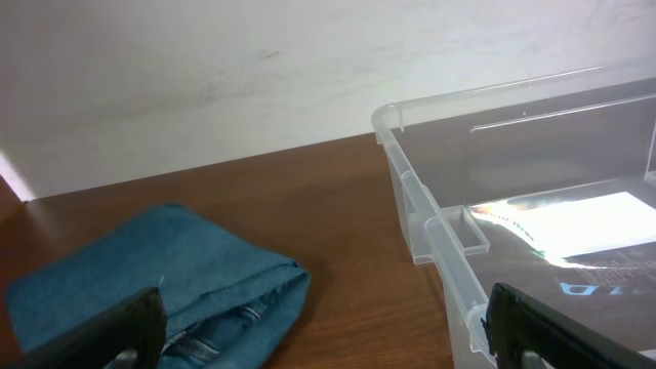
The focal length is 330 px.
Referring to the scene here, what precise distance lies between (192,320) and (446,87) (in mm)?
543

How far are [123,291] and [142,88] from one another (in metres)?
0.398

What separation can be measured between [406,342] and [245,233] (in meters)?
0.241

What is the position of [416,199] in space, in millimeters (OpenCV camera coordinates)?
(51, 8, 195)

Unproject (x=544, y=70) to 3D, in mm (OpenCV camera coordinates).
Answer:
(387, -207, 590)

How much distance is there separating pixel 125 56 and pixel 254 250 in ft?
1.423

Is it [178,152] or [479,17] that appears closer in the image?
[479,17]

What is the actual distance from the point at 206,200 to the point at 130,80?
0.799 feet

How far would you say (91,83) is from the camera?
1.791ft

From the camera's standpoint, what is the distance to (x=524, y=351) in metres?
0.080

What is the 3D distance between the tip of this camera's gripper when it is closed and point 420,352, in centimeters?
19.4

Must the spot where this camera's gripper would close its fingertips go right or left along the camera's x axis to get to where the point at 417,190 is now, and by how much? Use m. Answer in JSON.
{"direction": "right", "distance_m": 0.055}

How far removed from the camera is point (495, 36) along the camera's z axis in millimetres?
555

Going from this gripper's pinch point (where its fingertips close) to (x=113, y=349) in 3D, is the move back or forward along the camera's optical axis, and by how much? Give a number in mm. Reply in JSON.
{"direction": "back", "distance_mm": 22}

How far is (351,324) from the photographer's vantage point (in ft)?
0.925

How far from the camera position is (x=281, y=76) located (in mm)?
562

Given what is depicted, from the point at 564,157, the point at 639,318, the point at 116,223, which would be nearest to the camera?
the point at 639,318

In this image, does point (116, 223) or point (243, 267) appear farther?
point (116, 223)

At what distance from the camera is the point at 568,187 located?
14.80 inches

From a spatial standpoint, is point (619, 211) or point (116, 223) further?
point (116, 223)

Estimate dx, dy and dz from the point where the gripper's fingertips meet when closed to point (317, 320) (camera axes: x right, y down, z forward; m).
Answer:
(-0.009, 0.085, 0.197)

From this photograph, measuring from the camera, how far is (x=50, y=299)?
11.27 inches

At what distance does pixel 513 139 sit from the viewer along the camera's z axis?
344 millimetres

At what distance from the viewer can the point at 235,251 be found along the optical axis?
1.002 feet

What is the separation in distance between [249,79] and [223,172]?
0.167m

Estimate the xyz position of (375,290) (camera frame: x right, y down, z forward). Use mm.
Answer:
(43, 97, 308)

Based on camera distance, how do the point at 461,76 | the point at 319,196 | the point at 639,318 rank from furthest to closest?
the point at 461,76, the point at 319,196, the point at 639,318
